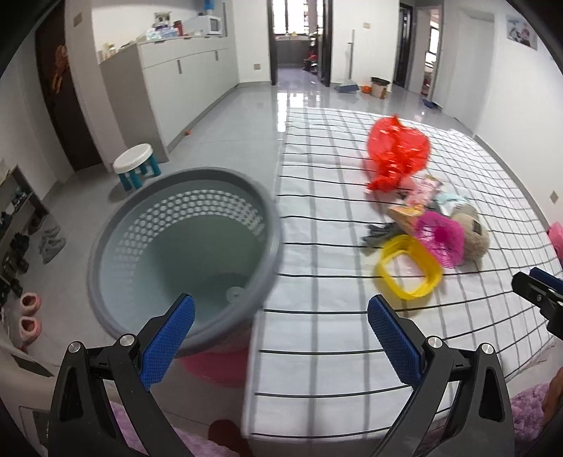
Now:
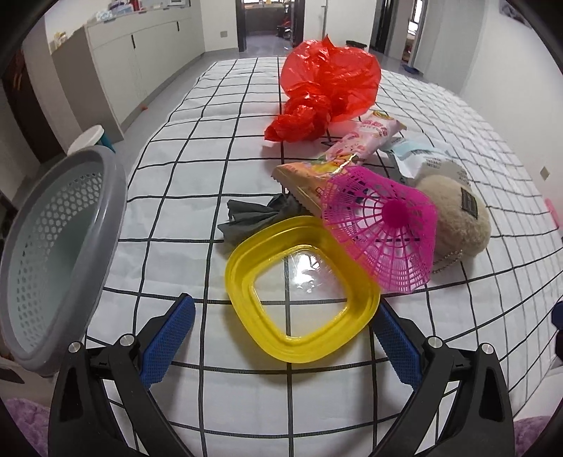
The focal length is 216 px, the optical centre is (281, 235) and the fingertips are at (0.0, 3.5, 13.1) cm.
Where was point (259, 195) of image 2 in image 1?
[372, 223]
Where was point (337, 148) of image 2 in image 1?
[412, 199]
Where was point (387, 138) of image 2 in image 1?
[434, 192]
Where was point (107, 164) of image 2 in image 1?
[260, 188]
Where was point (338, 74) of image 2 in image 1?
[406, 148]
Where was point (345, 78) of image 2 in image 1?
[411, 151]
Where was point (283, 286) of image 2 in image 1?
[397, 269]
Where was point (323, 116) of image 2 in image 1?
[400, 177]
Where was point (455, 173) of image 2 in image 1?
[470, 211]
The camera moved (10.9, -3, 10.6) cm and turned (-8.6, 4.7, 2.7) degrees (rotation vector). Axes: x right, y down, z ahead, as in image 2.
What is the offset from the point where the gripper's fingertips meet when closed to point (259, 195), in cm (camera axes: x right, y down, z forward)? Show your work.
In image 1: (372, 223)
Lens distortion: too large to triangulate
Depth by eye ≈ 15.5 cm
Right of the camera = (x - centre x) · depth / focal length = (259 - 281) · 15.5 / 216 = -1.6 cm
Down from the camera = (y - centre y) · depth / focal length = (195 - 235) · 15.5 / 216 = -2.9 cm
Offset = (right, down, depth) - fingertips = (-1.6, -2.9, 15.5) - (0.0, 3.5, 13.1) = (-1.6, -6.4, 2.4) cm
Between the fingers? no
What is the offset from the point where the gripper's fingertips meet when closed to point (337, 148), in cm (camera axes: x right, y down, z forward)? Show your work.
In image 1: (412, 199)
Lens distortion: too large to triangulate
Depth by eye ≈ 14.2 cm
Right of the camera ≈ 4.0 cm
Down from the camera ≈ -6.2 cm
Offset = (right, down, depth) - fingertips = (4.0, -6.2, 14.2) - (0.0, 3.5, 13.1) = (4.0, -9.7, 1.1) cm
Between the fingers? no
